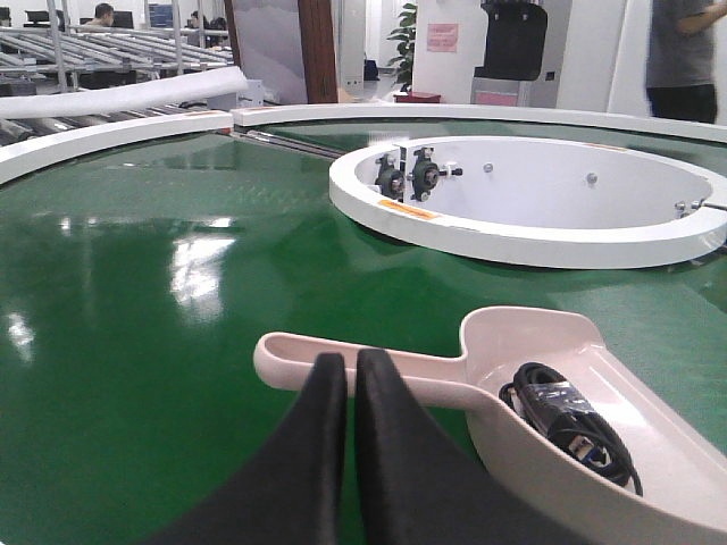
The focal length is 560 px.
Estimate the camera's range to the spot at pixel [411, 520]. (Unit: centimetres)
approximately 6.3 cm
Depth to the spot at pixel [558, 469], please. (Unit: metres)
approximately 0.259 m
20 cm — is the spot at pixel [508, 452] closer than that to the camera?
no
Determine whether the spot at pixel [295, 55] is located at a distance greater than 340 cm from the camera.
no
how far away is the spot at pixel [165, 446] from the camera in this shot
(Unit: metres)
approximately 0.342 m
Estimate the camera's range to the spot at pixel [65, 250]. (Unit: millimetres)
approximately 624 mm
